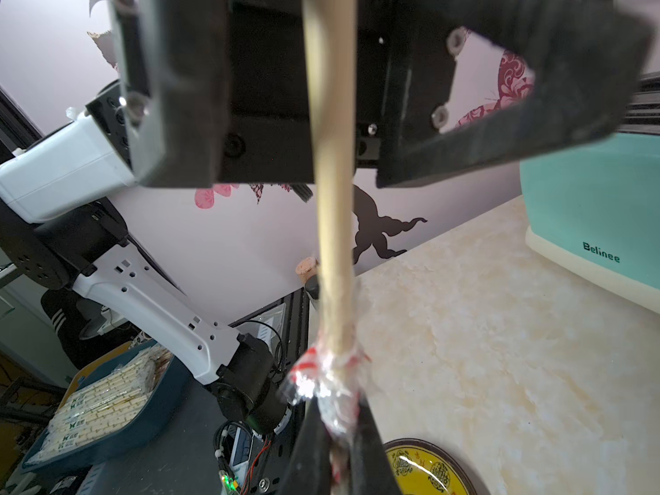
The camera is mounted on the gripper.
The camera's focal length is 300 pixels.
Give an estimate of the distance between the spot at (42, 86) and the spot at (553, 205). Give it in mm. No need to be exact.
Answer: about 859 millimeters
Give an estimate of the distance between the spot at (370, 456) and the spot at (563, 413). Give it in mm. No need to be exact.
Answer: about 358 millimeters
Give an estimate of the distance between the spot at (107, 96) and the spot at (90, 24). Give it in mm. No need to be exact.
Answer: about 482 millimeters
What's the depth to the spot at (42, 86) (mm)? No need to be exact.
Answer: about 541 millimeters
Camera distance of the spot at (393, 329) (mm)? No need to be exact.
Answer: about 514 millimeters
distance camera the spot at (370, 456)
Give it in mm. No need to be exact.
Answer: about 68 millimeters
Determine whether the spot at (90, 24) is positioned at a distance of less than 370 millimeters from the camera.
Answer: no
